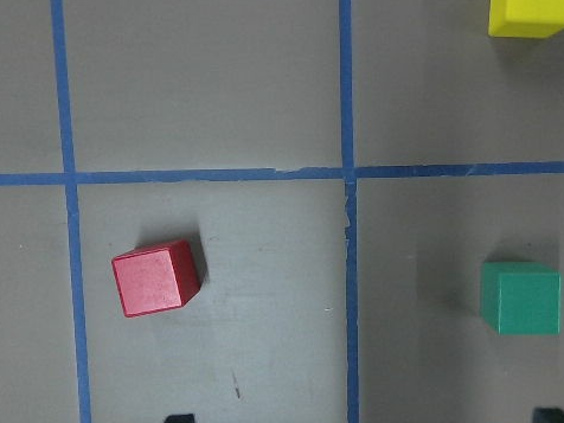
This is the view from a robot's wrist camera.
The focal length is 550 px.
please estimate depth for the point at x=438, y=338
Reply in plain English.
About 18.5in.

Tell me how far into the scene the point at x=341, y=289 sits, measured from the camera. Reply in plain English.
The depth is 18.7in.

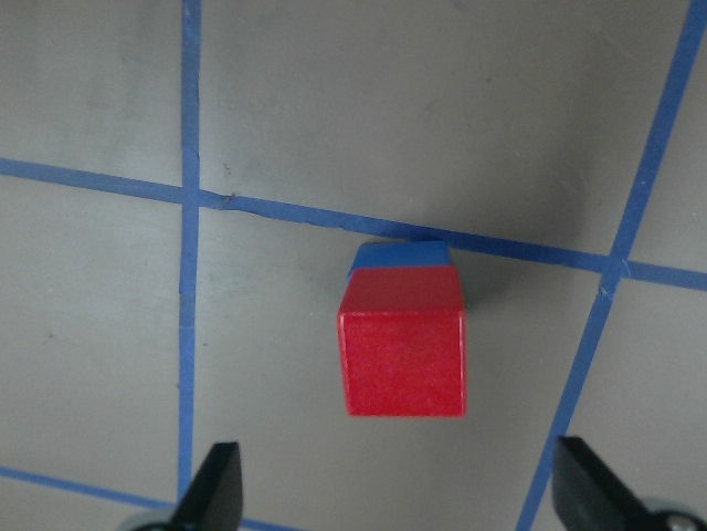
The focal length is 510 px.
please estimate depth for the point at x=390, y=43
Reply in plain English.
About 9.8in.

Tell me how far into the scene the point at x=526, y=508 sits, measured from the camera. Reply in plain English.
The depth is 13.3in.

